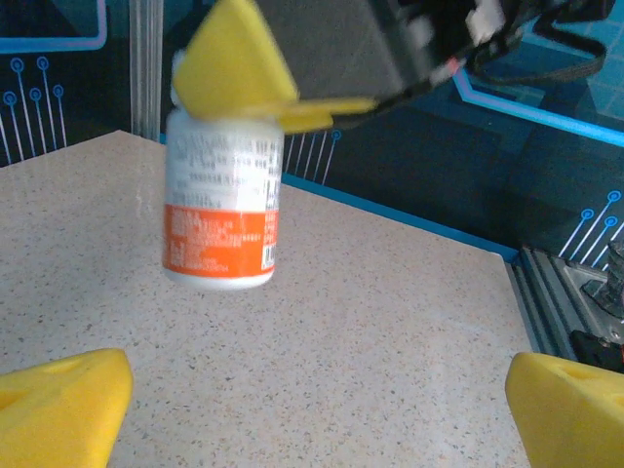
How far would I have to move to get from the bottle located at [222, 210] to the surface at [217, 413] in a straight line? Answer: 0.214 meters
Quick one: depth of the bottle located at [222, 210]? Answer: 0.128 meters
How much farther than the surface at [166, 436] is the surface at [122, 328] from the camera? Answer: 0.068 meters
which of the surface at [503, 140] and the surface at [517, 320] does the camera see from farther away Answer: the surface at [503, 140]
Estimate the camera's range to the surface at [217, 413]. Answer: 0.282 meters
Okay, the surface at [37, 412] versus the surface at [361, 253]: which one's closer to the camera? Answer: the surface at [37, 412]
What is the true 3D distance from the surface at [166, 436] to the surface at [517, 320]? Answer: 0.412 meters
